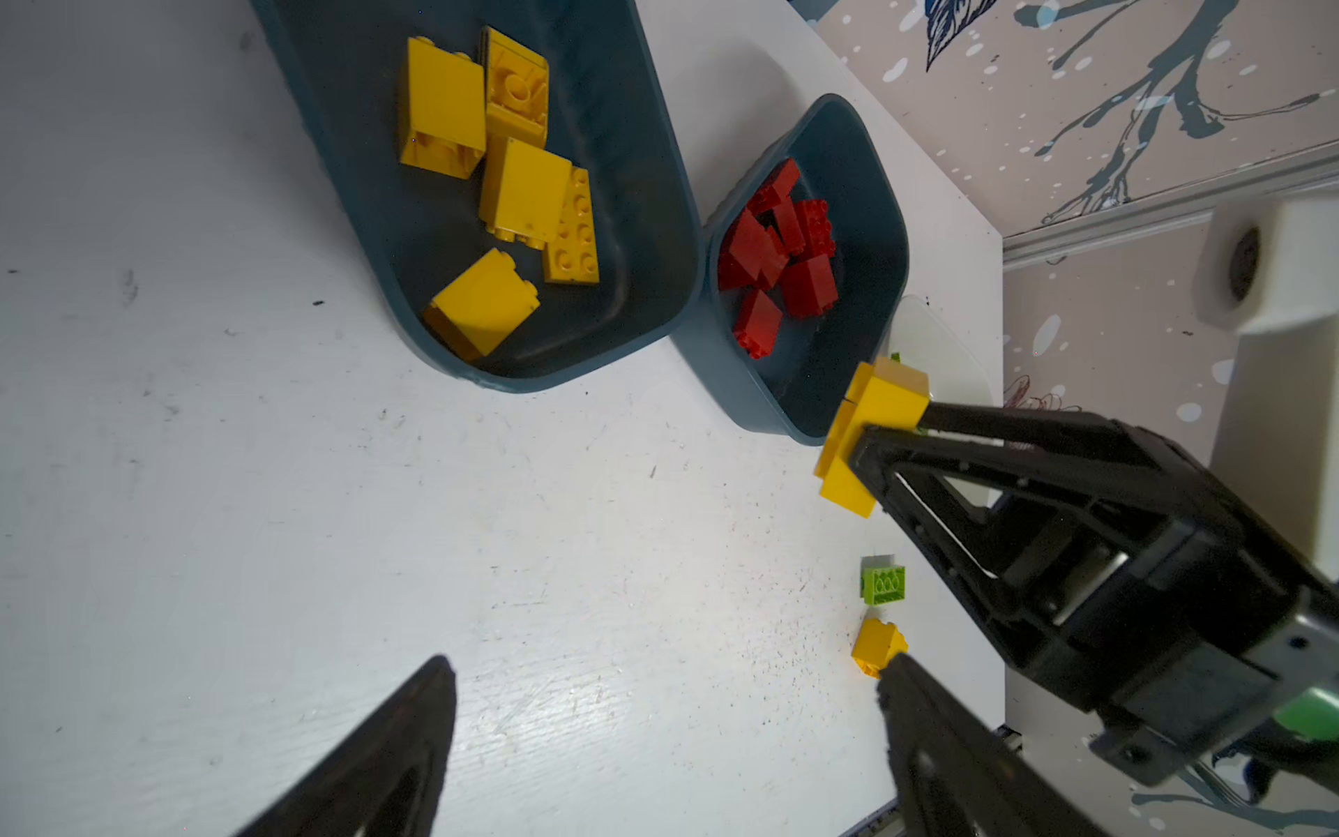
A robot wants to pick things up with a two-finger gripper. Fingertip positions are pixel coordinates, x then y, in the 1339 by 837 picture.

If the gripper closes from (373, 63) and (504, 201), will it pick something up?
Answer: No

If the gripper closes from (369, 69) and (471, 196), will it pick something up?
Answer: No

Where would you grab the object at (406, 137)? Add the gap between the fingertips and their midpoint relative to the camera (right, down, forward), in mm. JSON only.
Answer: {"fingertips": [[368, 106], [489, 140]], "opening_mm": 54, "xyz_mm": [-115, -130, 231]}

